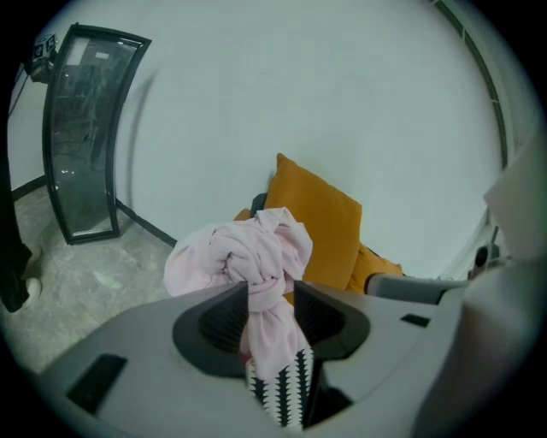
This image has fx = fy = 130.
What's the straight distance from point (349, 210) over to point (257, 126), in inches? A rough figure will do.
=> ~17 in
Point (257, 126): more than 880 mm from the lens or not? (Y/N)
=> N
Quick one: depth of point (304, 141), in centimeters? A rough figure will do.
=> ~41 cm
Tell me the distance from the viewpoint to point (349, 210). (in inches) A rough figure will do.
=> ~16 in
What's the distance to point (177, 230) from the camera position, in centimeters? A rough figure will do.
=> ~62 cm
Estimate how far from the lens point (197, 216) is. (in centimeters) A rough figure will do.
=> ~57 cm
